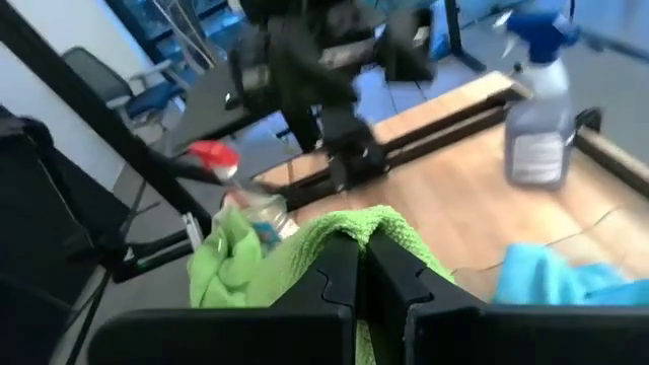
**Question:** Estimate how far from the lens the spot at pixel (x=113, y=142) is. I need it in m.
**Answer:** That's 0.562 m.

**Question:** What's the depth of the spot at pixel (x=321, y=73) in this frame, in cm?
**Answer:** Roughly 22.9 cm from the viewpoint.

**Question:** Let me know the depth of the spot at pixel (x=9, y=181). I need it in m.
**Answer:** Somewhere near 2.002 m.

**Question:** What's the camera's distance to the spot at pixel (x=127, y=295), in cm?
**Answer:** Looks like 204.5 cm.

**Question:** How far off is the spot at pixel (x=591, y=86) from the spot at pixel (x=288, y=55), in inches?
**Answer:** 89.3 in

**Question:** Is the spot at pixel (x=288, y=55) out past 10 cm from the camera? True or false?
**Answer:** True.

